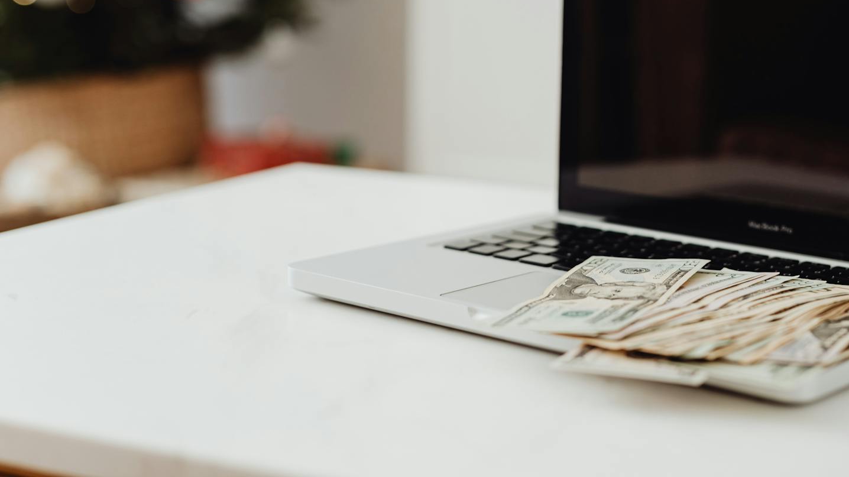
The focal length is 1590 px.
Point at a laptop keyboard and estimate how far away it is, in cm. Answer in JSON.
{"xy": [625, 245], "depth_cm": 89.0}
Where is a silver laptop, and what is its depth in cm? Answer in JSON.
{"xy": [777, 99], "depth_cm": 91.2}
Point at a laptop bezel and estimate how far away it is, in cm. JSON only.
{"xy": [817, 237], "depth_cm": 89.0}
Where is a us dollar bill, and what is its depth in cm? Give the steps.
Position in the image: (602, 294)
Opposite edges: (495, 326), (706, 263)
Apparent span = √((706 − 495)² + (326 − 263)²) = 220 px
Actual span ≈ 10.6 cm
Distance from the camera = focal length × actual span / apparent span = 1590 × 10.6 / 220 = 76.6 cm
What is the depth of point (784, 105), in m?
0.91
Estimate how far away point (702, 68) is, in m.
0.94
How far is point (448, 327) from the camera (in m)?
0.79
